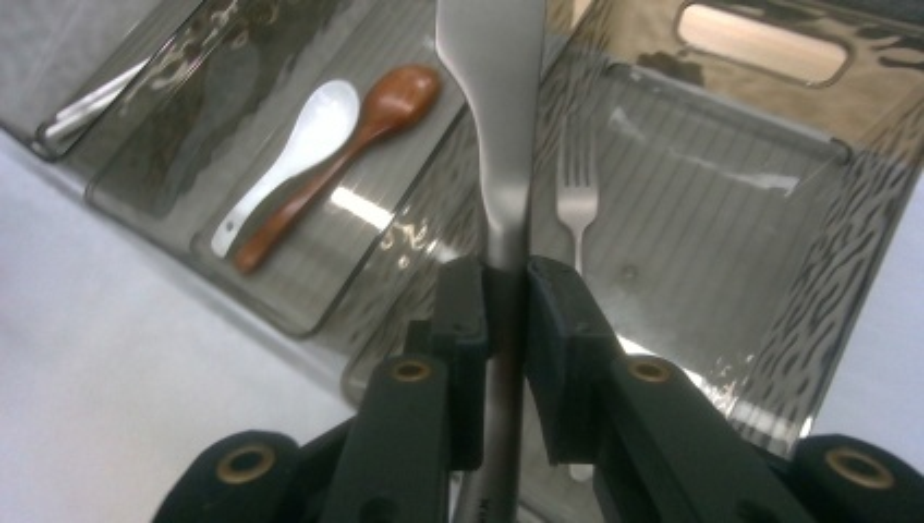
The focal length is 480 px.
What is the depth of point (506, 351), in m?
0.088
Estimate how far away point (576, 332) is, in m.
0.069
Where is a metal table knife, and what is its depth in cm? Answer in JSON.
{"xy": [489, 29], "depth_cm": 8.6}
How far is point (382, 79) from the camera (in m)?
0.313
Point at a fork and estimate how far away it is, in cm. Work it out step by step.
Position in the image: (576, 179)
Edges: (556, 195), (598, 195)
Apparent span = 598 − 556 = 42 px
True span ≈ 2.4 cm
Depth = focal length × true span ÷ apparent span = 480 × 2.4 ÷ 42 = 27.4 cm
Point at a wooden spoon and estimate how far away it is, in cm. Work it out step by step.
Position in the image: (399, 101)
Edges: (235, 263), (429, 69)
Apparent span = √((429 − 235)² + (263 − 69)²) = 274 px
True span ≈ 17.6 cm
Depth = focal length × true span ÷ apparent span = 480 × 17.6 ÷ 274 = 30.8 cm
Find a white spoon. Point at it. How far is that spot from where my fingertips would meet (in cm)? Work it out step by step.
Where the fingertips would meet: at (498, 289), depth ≈ 11.2 cm
White spoon: at (325, 125), depth ≈ 30.3 cm
Forward = object depth − fingertip depth = 30.3 − 11.2 = 19.1 cm
Right of the fingertips ≈ -9.6 cm
Down from the fingertips ≈ -9.4 cm
Total distance = √(forward² + right² + down²) = √(19.1² + (-9.6)² + (-9.4)²) = 23.4 cm
